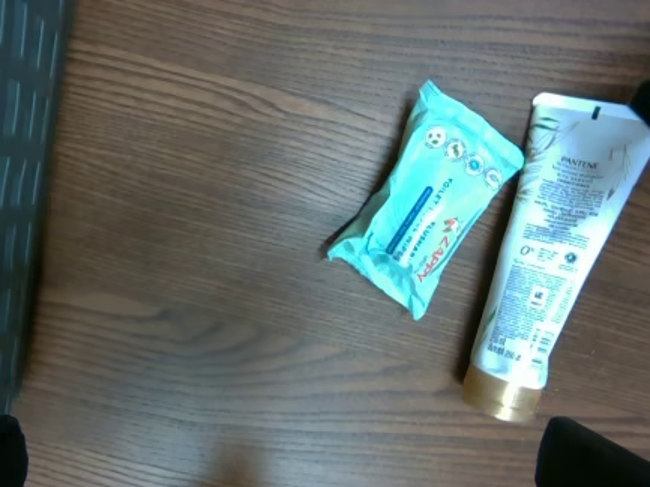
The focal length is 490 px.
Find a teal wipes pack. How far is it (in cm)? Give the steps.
Pixel: (460, 160)
Edge pixels: (370, 279), (479, 115)
Size in the image = sqrt((479 - 370)^2 + (279 - 115)^2) = 197 px
Real size: about 12.4 cm
Distance from the camera = focal length * real size / size in the image = 490 * 12.4 / 197 = 30.8 cm
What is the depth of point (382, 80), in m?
0.33
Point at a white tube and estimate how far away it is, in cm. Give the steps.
Pixel: (593, 142)
Edge pixels: (522, 420), (599, 102)
Size in the image = sqrt((599 - 522)^2 + (420 - 102)^2) = 327 px
Real size: about 21.5 cm
Distance from the camera = focal length * real size / size in the image = 490 * 21.5 / 327 = 32.2 cm
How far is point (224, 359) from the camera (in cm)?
35.5
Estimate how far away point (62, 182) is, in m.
0.34
